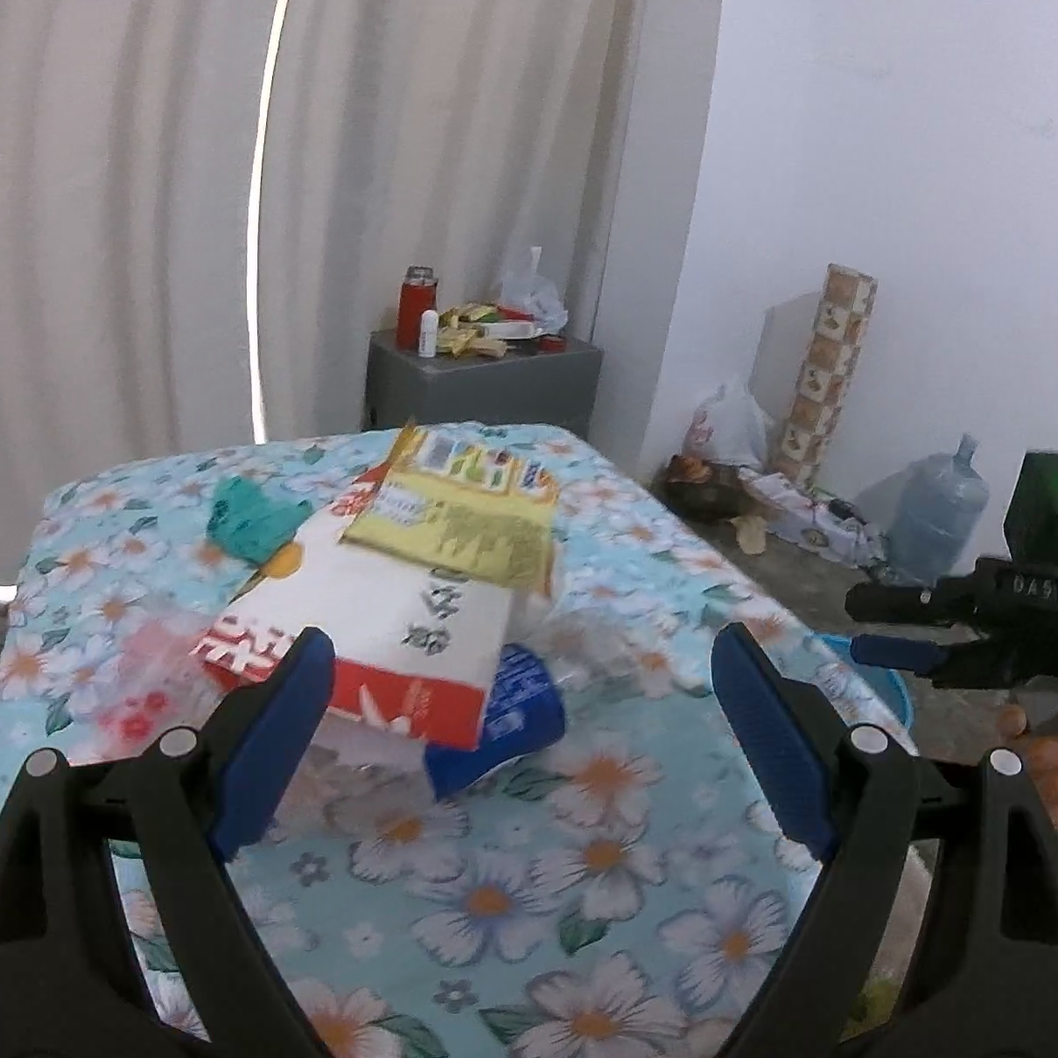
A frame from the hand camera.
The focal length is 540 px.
Between the green wrapper near (256, 518) and the blue flowered cloth near (611, 855), the more distant from the lens is the green wrapper.
For the grey cabinet near (484, 382) versus the blue-labelled plastic bottle near (514, 715), the deeper object is the grey cabinet.
The width of the yellow packet near (471, 514) is 92mm.
